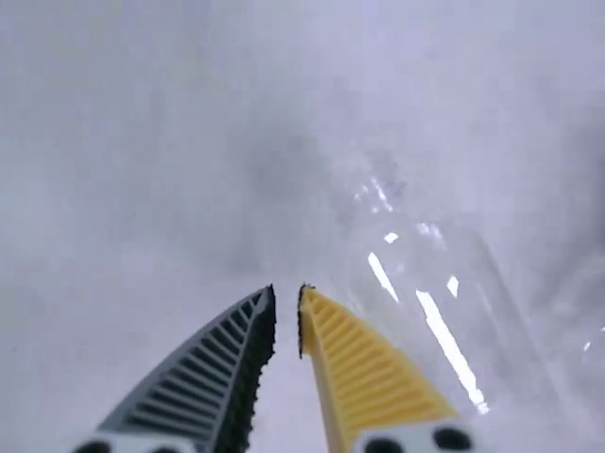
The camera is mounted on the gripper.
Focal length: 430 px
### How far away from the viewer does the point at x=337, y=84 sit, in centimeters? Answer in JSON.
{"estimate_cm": 13.5}

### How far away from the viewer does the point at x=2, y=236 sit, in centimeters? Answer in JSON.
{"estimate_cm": 13.8}

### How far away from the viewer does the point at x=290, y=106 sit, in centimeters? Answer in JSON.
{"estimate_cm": 13.6}

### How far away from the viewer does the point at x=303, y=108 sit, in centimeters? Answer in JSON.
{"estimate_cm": 13.7}

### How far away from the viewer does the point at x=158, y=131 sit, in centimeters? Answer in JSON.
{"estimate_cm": 13.3}

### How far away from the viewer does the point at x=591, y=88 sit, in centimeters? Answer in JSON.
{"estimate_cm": 14.0}

